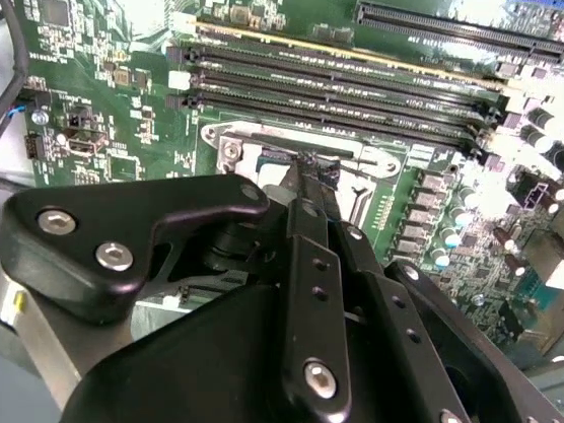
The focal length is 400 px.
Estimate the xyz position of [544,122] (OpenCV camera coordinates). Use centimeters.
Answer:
(12.3, -4.2, 18.9)

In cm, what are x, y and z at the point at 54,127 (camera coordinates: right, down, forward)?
(-11.9, -4.4, 20.6)

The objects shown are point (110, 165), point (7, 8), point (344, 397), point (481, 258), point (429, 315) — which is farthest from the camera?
point (481, 258)

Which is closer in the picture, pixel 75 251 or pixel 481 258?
pixel 75 251

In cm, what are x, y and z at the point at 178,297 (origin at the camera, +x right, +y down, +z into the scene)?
(-6.3, 5.2, 24.3)

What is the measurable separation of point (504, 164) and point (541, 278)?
64mm

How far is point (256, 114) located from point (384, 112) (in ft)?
0.201

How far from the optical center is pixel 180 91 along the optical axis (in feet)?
0.603

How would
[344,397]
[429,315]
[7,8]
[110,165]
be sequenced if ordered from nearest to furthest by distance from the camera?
[344,397] → [429,315] → [7,8] → [110,165]

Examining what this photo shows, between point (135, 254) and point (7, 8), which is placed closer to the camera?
point (135, 254)

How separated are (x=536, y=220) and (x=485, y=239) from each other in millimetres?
28

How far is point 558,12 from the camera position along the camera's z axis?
168 mm

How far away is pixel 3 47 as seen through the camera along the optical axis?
19.7 cm

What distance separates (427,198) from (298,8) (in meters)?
0.112

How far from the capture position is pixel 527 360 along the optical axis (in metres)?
0.243

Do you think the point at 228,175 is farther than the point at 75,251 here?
Yes

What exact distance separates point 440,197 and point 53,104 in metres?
0.206

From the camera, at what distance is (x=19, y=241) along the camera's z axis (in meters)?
0.066

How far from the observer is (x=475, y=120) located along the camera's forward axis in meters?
0.191

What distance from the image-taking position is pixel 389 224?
0.227m

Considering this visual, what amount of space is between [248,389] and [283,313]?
0.015 metres

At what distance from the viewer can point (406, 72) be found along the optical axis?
0.593 ft

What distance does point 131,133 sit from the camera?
0.674 ft
